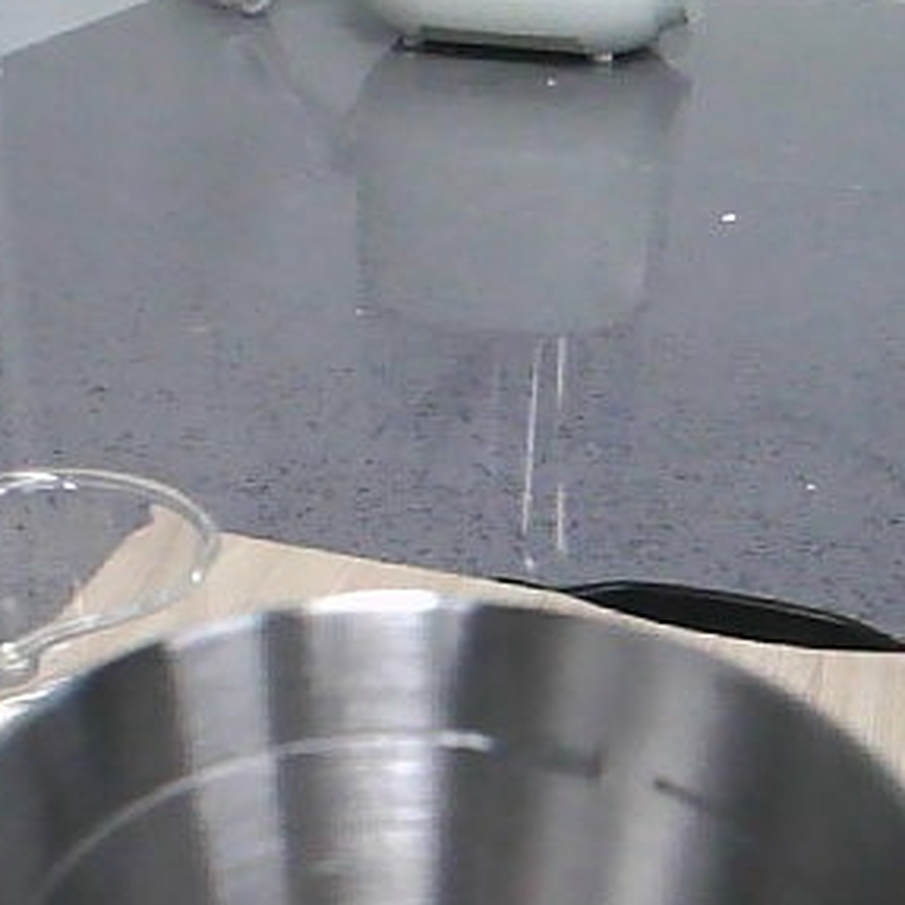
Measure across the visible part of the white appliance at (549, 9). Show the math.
Physical span: about 19.3 cm
Opposite edges: (376, 9), (692, 9)
Apparent span = 692 - 376 = 316 px
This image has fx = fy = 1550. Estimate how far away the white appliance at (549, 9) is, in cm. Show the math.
Depth = focal length * physical span / apparent span = 1550 * 19.3 / 316 = 94.7 cm
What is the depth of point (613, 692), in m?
0.120
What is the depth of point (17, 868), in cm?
10.4
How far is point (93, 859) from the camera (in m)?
0.113
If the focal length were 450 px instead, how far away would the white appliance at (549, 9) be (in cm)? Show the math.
Depth = focal length * physical span / apparent span = 450 * 19.3 / 316 = 27.5 cm
